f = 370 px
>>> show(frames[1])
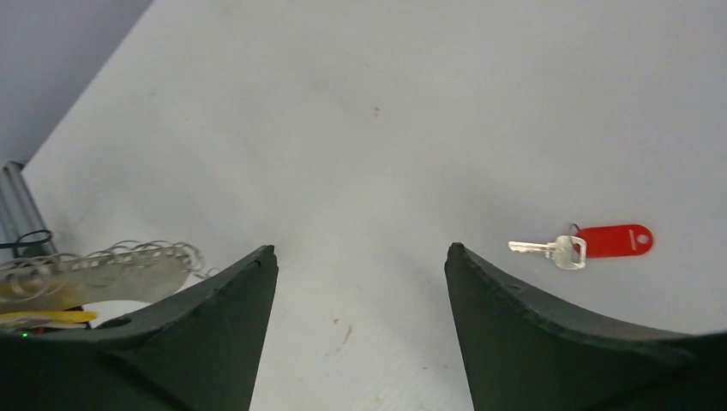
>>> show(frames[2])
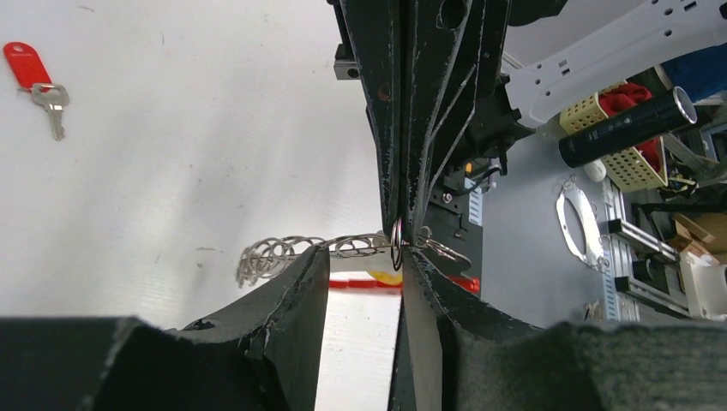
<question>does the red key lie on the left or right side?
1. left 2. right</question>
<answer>1.</answer>
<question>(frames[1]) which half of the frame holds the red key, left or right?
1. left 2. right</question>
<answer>2.</answer>
